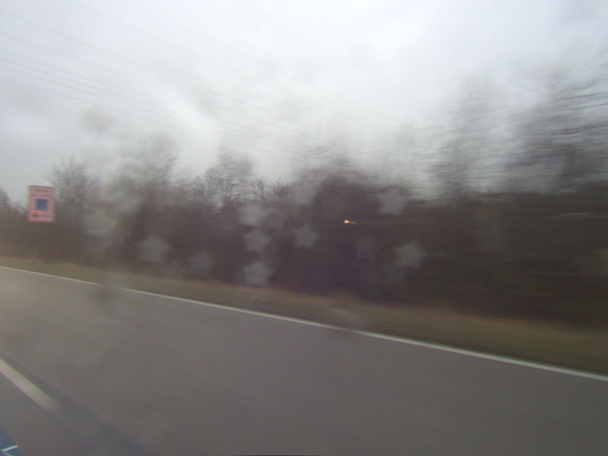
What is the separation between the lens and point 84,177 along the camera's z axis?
88.9 feet

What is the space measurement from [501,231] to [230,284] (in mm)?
8660

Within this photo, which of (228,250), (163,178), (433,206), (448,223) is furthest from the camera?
(163,178)

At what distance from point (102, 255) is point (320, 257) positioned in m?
14.0

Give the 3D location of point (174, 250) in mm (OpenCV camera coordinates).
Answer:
(-5627, 947, 16083)

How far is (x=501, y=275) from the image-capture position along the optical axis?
30.5 feet

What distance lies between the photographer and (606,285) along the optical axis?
7.72 meters

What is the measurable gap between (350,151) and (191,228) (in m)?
7.62

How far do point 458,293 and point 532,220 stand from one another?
2.43m

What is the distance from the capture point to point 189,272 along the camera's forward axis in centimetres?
1570

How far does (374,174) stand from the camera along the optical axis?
462 inches

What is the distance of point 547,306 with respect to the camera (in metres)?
8.37

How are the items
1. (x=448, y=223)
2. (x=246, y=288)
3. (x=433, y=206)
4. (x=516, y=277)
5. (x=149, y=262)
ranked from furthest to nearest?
(x=149, y=262)
(x=246, y=288)
(x=433, y=206)
(x=448, y=223)
(x=516, y=277)

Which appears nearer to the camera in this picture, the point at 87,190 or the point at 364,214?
the point at 364,214

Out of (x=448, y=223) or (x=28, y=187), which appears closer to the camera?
(x=448, y=223)

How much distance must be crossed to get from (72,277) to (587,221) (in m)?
16.5

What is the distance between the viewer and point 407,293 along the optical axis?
9660mm

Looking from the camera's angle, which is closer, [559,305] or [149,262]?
[559,305]

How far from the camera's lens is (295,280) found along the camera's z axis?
1245 cm

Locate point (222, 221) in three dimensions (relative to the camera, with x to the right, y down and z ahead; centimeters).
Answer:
(-373, -28, 1714)

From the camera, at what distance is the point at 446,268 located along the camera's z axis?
371 inches

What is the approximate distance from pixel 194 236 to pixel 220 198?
653 cm

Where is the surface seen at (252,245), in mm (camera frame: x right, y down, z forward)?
(-1900, 616, 13839)
